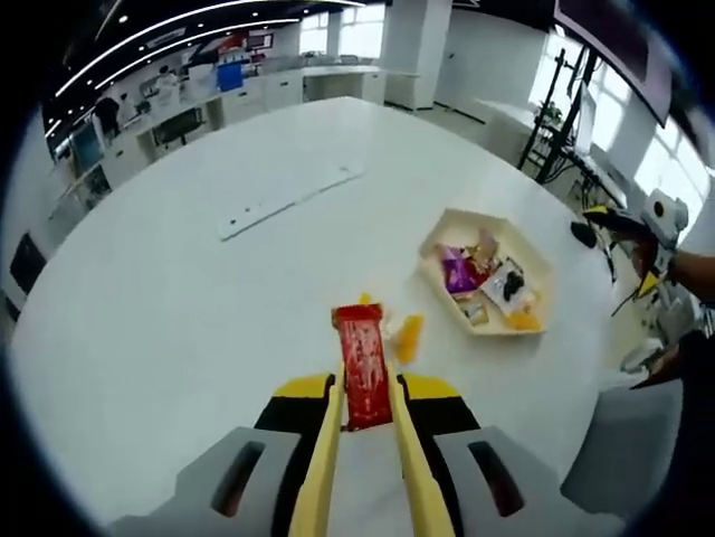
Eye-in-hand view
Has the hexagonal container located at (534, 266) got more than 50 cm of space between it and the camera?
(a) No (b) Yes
(a)

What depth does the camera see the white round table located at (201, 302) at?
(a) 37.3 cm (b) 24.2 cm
(b)

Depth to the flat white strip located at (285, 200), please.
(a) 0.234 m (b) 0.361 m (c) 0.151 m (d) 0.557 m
(b)

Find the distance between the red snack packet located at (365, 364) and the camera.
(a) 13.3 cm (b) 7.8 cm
(a)

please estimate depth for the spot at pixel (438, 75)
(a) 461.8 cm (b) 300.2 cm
(b)

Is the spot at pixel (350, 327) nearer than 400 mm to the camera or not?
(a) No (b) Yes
(b)

